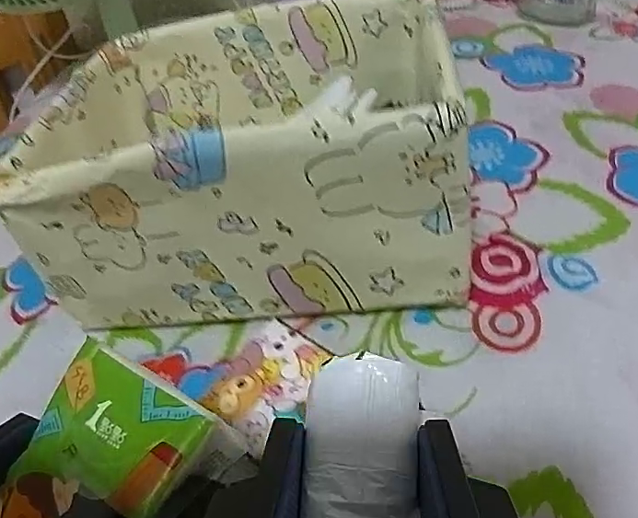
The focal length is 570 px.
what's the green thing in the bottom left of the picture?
it looks like a green plastic-wrapped pack, probably of tissues.

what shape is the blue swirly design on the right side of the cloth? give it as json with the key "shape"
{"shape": "spiral"}

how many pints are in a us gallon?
8 pints

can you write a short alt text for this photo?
a gripper holds a white wrapped item in front of a cartoon-print storage box on a colorful flowery cloth.

Need depth of the surface at [238, 13] from the camera.
307 mm

